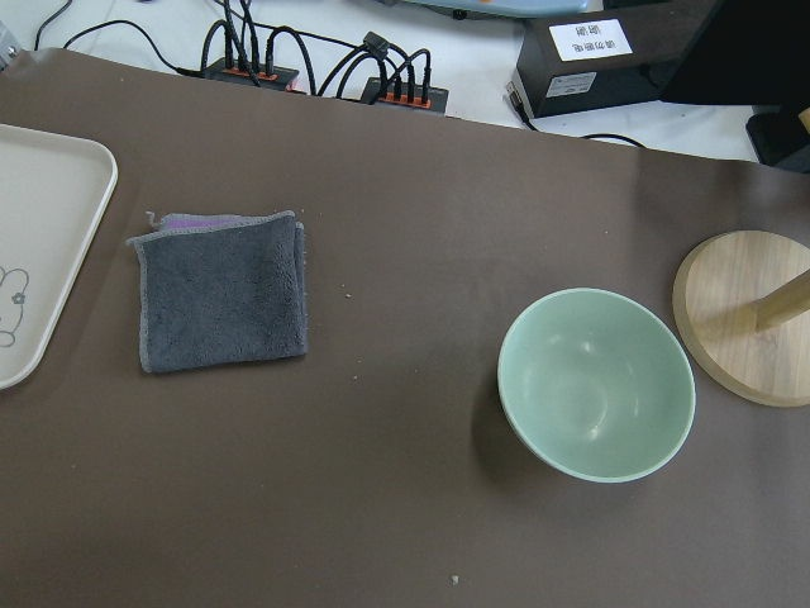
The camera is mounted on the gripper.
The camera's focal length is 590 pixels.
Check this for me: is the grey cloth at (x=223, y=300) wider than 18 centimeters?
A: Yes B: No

B

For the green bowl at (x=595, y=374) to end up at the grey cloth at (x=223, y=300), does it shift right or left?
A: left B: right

A

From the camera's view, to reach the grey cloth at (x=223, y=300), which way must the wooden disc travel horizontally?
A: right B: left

B

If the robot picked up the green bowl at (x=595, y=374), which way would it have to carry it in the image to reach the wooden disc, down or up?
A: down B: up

B

